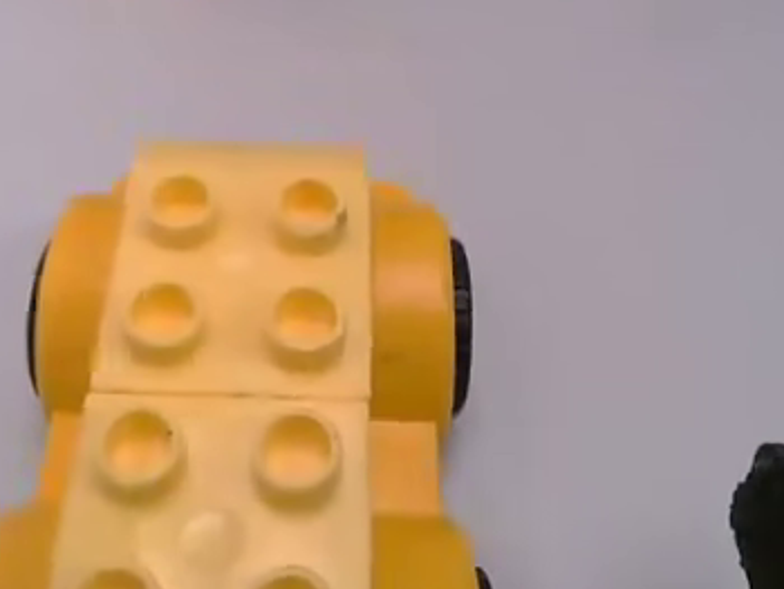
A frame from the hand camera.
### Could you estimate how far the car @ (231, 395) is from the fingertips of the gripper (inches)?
0.5 inches

